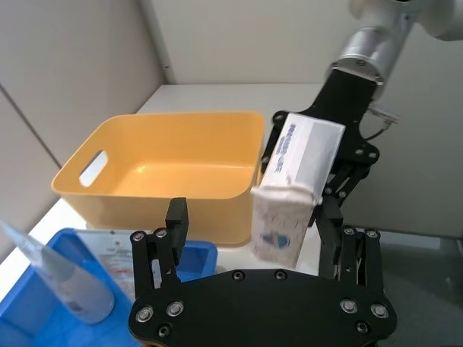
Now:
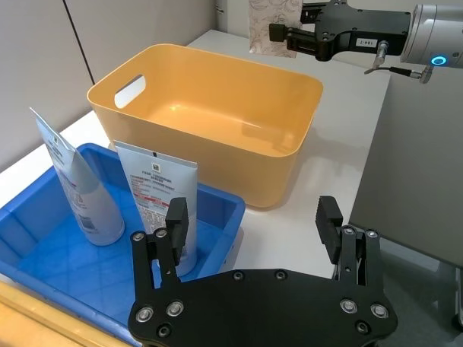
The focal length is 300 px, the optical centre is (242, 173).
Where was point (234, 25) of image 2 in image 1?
[181, 76]
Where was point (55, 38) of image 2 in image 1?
[13, 141]
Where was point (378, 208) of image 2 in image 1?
[366, 204]
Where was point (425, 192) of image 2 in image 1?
[402, 178]
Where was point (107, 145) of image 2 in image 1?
[84, 225]
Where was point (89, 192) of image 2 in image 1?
[67, 279]
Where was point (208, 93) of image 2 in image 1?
[167, 149]
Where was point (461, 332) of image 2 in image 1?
out of view
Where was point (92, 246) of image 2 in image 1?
[87, 326]
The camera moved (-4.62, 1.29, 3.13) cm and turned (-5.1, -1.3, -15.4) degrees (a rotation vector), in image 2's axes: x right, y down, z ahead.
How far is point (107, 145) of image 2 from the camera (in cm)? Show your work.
In image 1: (84, 225)
Lens distortion: small
With the camera's turn undone = (84, 225) rotated by (5.1, 1.3, 15.4) degrees = (89, 156)
Shift in x = 89 - 107 = -18 px
Pixels from centre = 89 - 242 = -153 px
Depth = (focal length · move right - pixels from centre · move ahead) / shift = (300 · (-4.62) - (-153) · 3.13) / (-18) = (-1386 - (-478.89)) / (-18) = -907.11 / (-18) = 50.4 cm
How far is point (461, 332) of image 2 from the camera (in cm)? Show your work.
In image 1: out of view, so can't triangulate
Depth ≈ 105.6 cm
